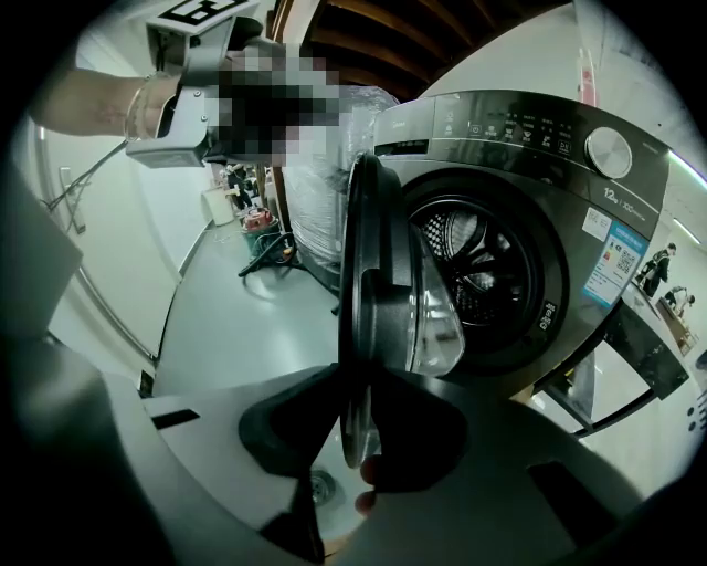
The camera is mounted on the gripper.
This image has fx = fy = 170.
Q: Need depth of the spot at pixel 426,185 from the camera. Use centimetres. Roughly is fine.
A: Roughly 30 cm from the viewpoint.
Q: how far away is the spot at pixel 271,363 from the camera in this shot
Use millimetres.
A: 698 mm, roughly.
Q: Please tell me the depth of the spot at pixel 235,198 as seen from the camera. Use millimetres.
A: It's roughly 2720 mm from the lens.
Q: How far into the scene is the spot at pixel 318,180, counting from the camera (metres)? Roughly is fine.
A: Its depth is about 0.68 m.
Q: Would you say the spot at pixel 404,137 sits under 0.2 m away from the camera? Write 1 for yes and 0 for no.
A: 0
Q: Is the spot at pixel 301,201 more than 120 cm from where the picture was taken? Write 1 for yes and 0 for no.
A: 0
